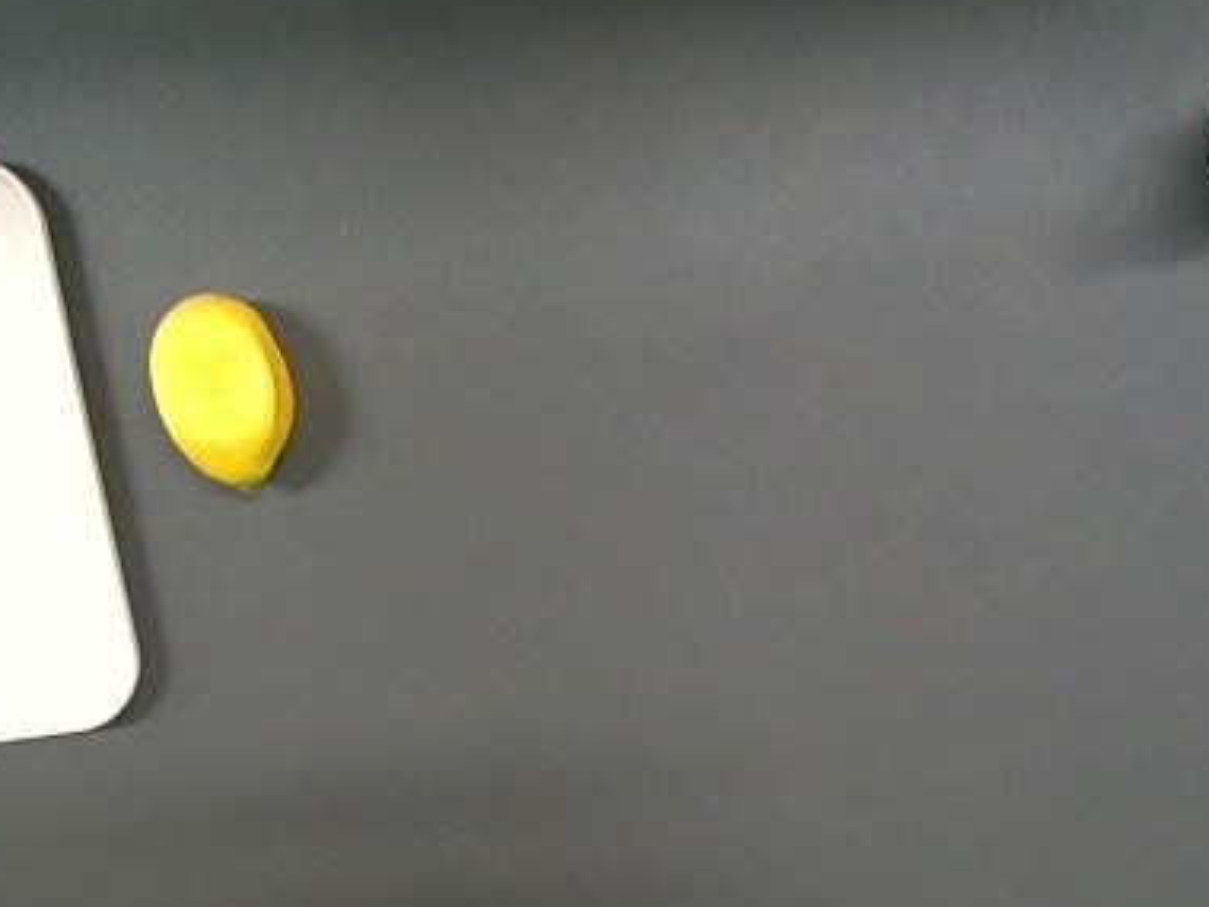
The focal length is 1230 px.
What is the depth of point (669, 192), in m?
0.56
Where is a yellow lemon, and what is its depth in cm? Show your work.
Location: (217, 367)
Edge pixels: (179, 302), (265, 476)
Span in pixels = √((265 - 179)² + (476 - 302)²) = 194 px
Physical span ≈ 8.3 cm
Depth = focal length × physical span / span in pixels = 1230 × 8.3 / 194 = 52.6 cm
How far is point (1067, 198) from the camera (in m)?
0.56
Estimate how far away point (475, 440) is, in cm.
57.5
